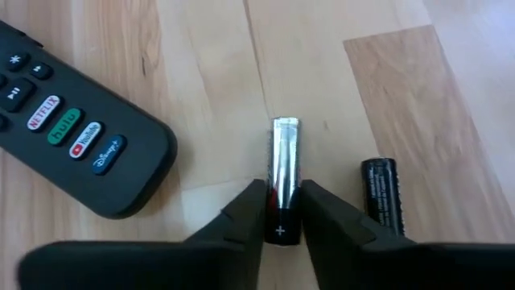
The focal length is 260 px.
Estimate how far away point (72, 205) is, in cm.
10.8
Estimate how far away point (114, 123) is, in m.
0.094
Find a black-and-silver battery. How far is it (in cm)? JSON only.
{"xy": [283, 198], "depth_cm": 9.3}
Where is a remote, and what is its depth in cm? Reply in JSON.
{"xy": [99, 147], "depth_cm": 9.2}
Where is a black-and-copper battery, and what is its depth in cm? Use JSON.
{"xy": [383, 208], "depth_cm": 9.6}
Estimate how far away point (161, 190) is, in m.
0.109
